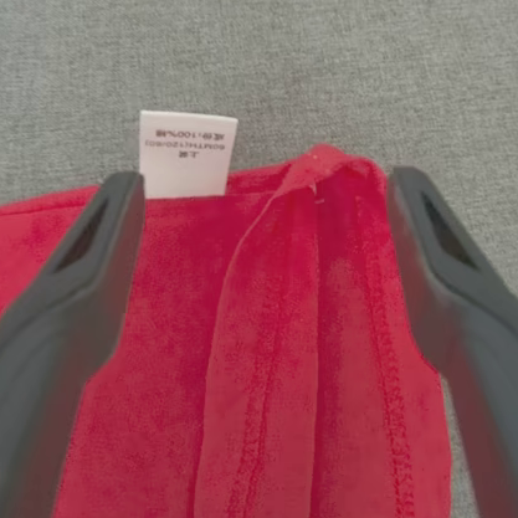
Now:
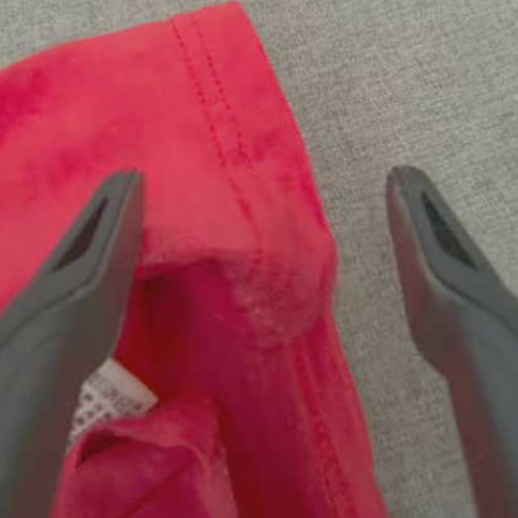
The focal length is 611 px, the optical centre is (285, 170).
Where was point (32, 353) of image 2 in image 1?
on the gripper
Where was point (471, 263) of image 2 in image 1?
on the gripper
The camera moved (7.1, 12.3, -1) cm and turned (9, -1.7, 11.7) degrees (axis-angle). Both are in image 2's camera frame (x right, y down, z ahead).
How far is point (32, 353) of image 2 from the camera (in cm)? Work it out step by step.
Match in image 1: it moves with the camera, so can't triangulate
Estimated depth ≈ 7.5 cm
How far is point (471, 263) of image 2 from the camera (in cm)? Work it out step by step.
Match in image 1: it moves with the camera, so can't triangulate
Estimated depth ≈ 8.9 cm
